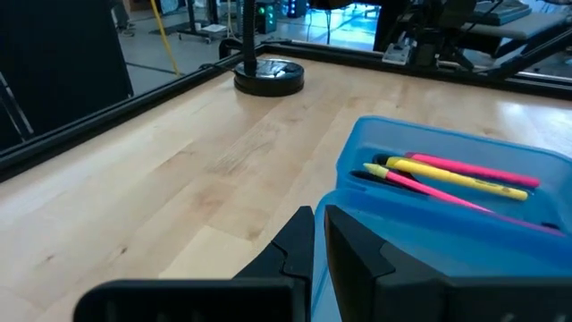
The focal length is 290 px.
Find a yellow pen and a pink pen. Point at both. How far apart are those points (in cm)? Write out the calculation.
Yellow pen: at (406, 165), depth ≈ 29.7 cm
Pink pen: at (376, 169), depth ≈ 29.4 cm
Gap across the image ≈ 3.2 cm
Depth gap = 29.7 - 29.4 = 0.3 cm
Straight-line distance = √(gap across the image² + depth gap²) = √(3.2² + 0.3²) = 3.2 cm
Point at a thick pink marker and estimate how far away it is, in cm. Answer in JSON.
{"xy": [458, 166], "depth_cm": 31.2}
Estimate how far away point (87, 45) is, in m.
2.042
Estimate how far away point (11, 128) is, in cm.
170.6
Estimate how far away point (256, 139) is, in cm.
36.9
